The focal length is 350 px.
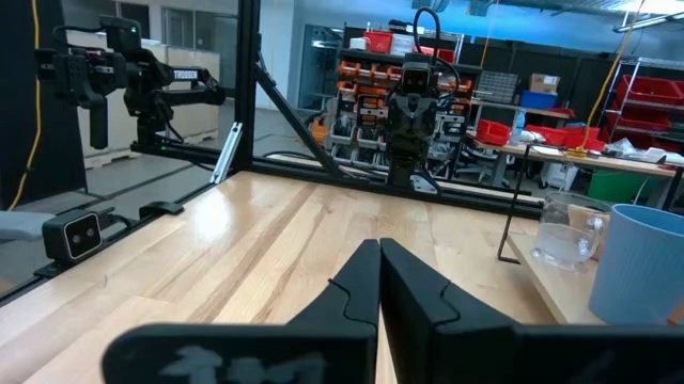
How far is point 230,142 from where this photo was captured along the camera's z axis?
736 mm

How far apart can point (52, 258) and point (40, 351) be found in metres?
0.134

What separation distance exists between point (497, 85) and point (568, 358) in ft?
14.280

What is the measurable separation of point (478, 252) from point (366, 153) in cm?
187.7

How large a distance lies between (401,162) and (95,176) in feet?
10.225

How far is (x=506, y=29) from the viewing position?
422.8 centimetres

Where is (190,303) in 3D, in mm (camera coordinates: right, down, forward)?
(-155, 112, 348)

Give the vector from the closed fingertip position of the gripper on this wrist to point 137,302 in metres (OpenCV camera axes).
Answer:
(-0.215, 0.090, 0.231)

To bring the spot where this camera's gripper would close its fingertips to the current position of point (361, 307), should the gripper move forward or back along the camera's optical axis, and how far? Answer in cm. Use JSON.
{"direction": "back", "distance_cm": 4.7}

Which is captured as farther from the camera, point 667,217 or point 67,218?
point 67,218

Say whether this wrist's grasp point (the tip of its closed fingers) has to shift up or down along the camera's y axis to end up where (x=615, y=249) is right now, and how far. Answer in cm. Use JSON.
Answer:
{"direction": "down", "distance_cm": 3.3}

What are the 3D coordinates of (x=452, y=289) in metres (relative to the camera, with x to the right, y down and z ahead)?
(0.022, 0.020, 0.071)

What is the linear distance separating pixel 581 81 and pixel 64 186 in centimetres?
505.5

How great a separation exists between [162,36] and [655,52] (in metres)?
5.890

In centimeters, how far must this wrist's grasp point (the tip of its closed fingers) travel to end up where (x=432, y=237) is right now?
49.2

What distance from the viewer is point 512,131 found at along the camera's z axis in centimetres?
220.7

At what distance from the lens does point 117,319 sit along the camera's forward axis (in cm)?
31.5

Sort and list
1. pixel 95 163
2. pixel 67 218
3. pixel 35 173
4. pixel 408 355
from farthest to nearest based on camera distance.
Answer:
pixel 95 163 → pixel 35 173 → pixel 67 218 → pixel 408 355

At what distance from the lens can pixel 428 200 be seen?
0.747 meters

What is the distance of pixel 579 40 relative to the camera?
4080mm

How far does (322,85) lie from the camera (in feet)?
15.546

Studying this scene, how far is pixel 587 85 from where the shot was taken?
386.5cm

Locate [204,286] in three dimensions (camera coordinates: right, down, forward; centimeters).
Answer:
(-15.2, 10.2, 37.7)

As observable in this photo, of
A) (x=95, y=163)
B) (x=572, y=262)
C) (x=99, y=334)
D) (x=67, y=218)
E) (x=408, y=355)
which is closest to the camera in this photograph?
(x=408, y=355)

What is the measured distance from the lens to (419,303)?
65 millimetres

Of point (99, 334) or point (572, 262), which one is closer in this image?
point (99, 334)

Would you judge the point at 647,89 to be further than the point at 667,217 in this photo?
Yes
